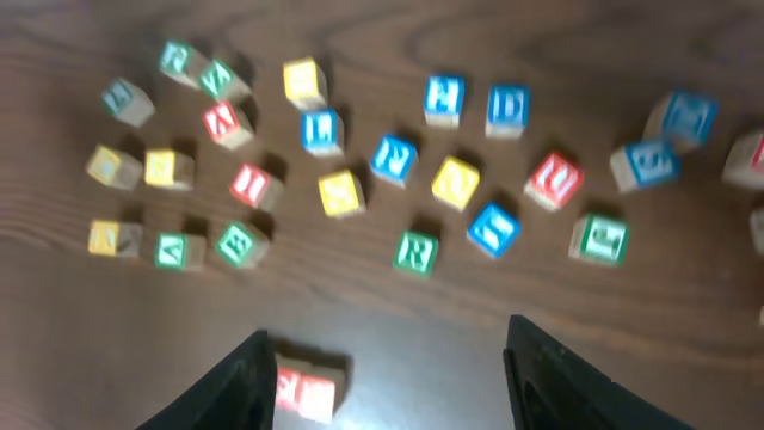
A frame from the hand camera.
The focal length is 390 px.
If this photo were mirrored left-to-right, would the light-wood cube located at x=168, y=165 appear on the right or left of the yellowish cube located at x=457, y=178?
right
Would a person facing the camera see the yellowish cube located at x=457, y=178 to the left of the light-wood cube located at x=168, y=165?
yes
